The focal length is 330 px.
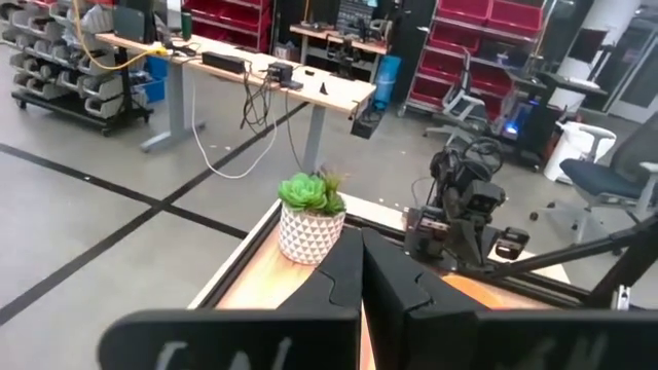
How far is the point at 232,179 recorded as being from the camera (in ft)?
8.448

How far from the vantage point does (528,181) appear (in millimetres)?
3688

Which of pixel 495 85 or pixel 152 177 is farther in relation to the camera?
pixel 495 85

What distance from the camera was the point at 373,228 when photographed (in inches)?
33.53

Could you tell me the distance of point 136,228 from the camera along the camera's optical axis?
1928 mm

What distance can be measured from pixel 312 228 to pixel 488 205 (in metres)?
0.320

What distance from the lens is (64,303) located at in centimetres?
145.9

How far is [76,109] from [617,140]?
4974 mm

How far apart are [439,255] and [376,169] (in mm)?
2432

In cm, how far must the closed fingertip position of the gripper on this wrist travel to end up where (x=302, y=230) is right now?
55.7

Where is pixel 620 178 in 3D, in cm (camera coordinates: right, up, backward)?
(230.1, 7.9, -262.1)

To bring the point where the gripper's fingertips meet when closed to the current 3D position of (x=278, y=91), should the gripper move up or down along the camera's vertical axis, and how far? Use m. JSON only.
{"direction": "up", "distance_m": 0.616}

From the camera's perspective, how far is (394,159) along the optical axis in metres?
3.406

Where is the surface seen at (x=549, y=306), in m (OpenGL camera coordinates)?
(0.486, -0.265, -0.734)

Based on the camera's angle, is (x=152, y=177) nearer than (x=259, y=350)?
No

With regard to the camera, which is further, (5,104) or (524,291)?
(5,104)

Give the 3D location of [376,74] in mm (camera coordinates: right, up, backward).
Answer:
(611, 1540, -4497)

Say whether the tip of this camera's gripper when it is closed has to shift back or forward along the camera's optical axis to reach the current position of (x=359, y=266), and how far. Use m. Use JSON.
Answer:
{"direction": "back", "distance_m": 0.033}

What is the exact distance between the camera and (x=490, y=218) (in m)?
0.569

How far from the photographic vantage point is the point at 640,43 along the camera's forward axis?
340.5 cm

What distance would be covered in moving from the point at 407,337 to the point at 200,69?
8.021ft

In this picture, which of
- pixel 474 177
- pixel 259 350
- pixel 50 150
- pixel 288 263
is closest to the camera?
pixel 259 350

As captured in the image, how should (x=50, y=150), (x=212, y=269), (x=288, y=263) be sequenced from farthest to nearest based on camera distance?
(x=50, y=150), (x=212, y=269), (x=288, y=263)

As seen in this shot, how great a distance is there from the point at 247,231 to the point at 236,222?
0.108m

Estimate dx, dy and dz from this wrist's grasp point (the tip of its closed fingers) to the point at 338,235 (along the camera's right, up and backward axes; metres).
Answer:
(0.005, -0.081, -0.594)

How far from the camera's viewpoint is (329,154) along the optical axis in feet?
10.592

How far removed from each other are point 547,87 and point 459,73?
43.55 inches
